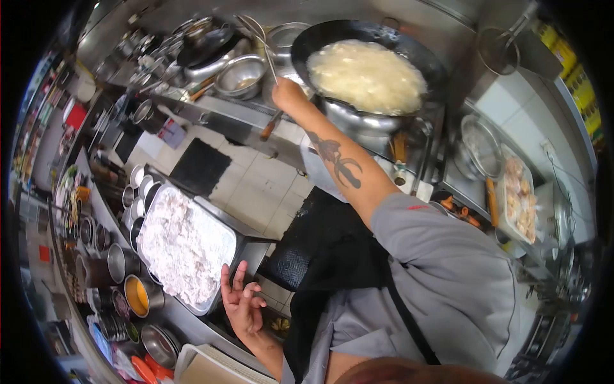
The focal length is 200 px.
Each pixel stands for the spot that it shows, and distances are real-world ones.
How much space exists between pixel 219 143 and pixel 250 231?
0.865 meters

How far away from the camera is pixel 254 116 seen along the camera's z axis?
0.883 metres

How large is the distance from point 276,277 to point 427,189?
3.862ft

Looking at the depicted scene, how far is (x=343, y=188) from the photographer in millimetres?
370

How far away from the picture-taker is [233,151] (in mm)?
1659

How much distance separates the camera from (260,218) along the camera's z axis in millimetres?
1557

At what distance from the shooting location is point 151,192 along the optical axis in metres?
0.640

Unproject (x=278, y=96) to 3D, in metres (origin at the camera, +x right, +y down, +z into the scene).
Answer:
(-0.065, -0.213, 0.382)

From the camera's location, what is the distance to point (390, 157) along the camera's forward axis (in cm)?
82.1

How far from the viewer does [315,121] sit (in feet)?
1.182

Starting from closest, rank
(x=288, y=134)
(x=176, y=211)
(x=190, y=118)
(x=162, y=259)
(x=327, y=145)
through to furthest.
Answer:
(x=327, y=145), (x=162, y=259), (x=176, y=211), (x=288, y=134), (x=190, y=118)

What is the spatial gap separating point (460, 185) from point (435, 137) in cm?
27.7

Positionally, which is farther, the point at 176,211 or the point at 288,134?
the point at 288,134

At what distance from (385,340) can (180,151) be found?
2.268 metres

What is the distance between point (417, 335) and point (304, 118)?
385 millimetres

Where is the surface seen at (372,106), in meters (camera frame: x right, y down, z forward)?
(0.235, -0.329, 0.648)

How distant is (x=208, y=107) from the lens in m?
0.897

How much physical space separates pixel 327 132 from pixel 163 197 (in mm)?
710

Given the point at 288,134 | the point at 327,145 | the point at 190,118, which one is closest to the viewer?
the point at 327,145

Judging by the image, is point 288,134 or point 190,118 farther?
point 190,118

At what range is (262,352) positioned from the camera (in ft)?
1.037

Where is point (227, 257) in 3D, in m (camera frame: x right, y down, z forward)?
(-0.265, 0.201, 0.581)

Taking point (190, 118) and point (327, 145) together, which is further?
point (190, 118)
